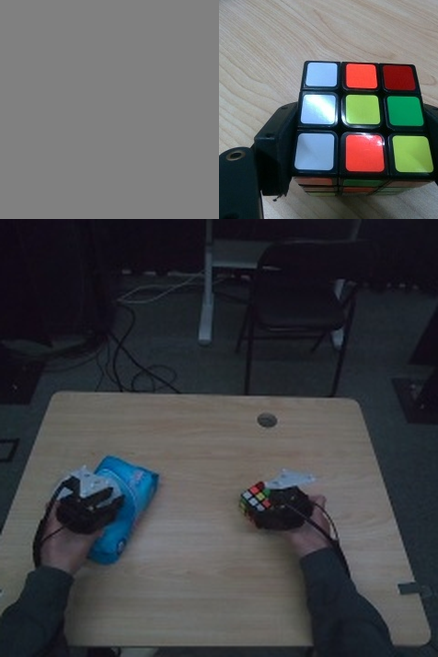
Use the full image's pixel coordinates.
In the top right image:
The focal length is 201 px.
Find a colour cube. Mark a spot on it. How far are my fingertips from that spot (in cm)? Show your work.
Where the fingertips would meet: at (353, 119), depth ≈ 11.2 cm
Colour cube: at (361, 119), depth ≈ 7.3 cm
Forward = object depth - fingertip depth = 7.3 - 11.2 = -3.9 cm
Right of the fingertips ≈ 0.0 cm
Down from the fingertips ≈ -0.3 cm
Straight-line distance = sqrt(forward^2 + right^2 + down^2) = sqrt((-3.9)^2 + 0.0^2 + (-0.3)^2) = 3.9 cm
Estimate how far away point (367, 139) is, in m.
0.069
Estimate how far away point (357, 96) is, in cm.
7.8
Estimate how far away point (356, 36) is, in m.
0.189
